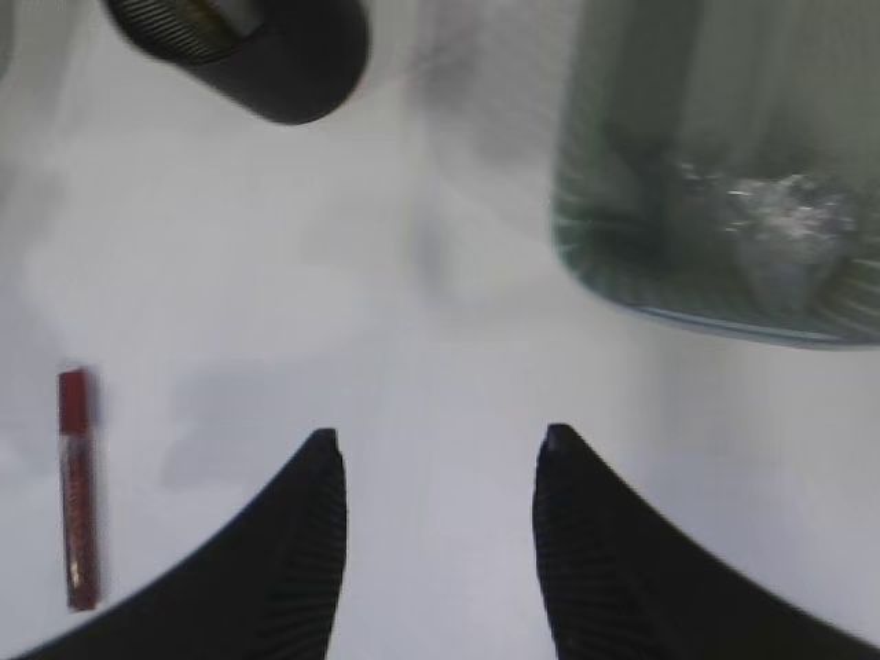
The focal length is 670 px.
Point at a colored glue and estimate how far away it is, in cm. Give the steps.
Position in the image: (77, 487)
Endpoints: (75, 369), (83, 611)
Span in pixels = √((83 - 75)² + (611 - 369)²) = 242 px
True span ≈ 13.2 cm
Depth = focal length · true span / span in pixels = 670 · 13.2 / 242 = 36.5 cm
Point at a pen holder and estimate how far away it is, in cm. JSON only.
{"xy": [277, 47], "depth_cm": 26.9}
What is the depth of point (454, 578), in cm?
34.4
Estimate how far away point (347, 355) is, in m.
0.35
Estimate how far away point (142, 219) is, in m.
0.37
